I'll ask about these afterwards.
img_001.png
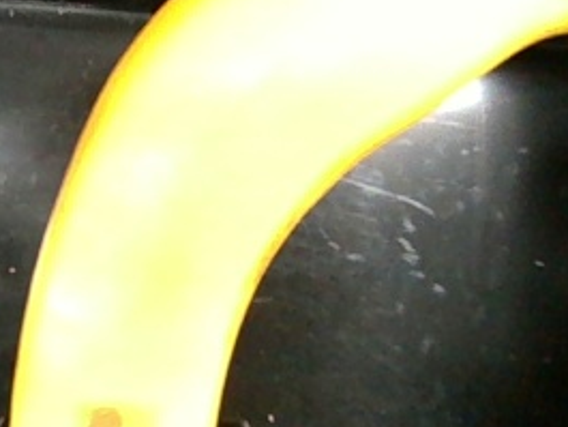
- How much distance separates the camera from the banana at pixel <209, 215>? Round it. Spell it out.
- Eleven centimetres
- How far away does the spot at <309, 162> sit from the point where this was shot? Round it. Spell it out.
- Twelve centimetres
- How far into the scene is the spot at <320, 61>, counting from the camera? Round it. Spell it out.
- Eleven centimetres
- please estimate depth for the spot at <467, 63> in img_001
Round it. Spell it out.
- Twelve centimetres
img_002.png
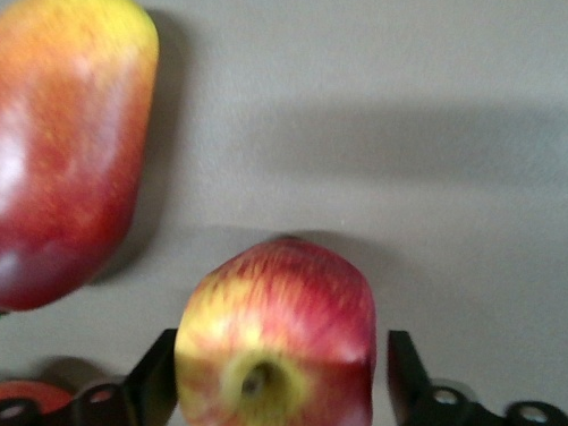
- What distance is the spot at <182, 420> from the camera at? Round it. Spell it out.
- Twenty-one centimetres
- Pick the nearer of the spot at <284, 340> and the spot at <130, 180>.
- The spot at <284, 340>
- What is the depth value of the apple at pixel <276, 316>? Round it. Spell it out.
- Thirteen centimetres
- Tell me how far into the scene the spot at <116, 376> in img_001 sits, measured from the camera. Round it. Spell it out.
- Eleven centimetres
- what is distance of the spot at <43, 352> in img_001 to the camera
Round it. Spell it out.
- Eleven centimetres
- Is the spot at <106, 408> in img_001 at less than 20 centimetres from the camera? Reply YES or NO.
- YES
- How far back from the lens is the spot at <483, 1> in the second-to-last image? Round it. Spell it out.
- Twelve centimetres
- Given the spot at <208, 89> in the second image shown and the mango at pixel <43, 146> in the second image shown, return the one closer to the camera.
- The mango at pixel <43, 146> in the second image shown
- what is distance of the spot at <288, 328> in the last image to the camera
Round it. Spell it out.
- Twelve centimetres
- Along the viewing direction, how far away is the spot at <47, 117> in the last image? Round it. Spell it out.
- Fourteen centimetres
